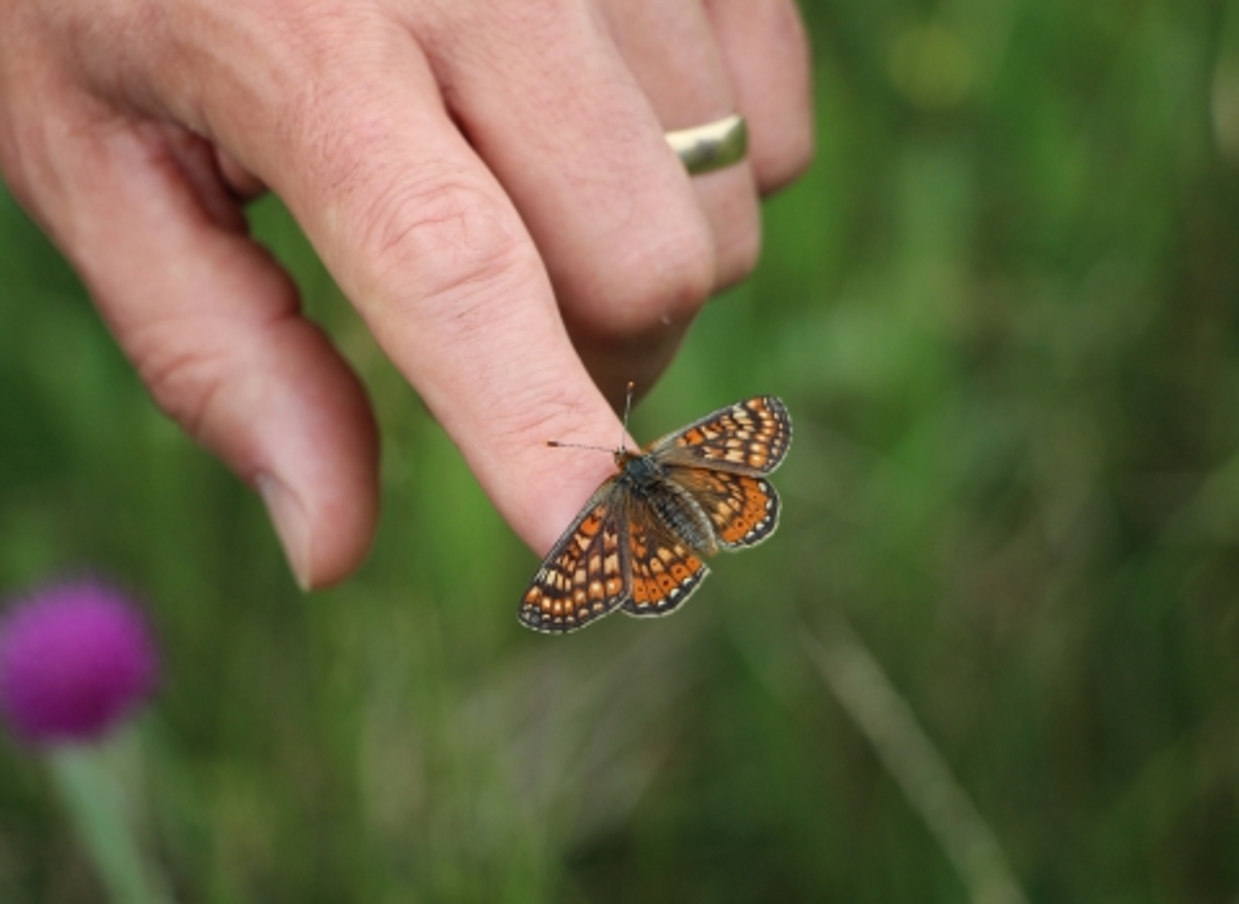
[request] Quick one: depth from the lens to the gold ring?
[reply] 28.8 cm
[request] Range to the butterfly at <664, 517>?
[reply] 26.9 cm
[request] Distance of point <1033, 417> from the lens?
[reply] 36.8 cm
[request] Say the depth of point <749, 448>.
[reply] 28.0 cm
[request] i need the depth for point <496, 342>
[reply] 24.1 cm
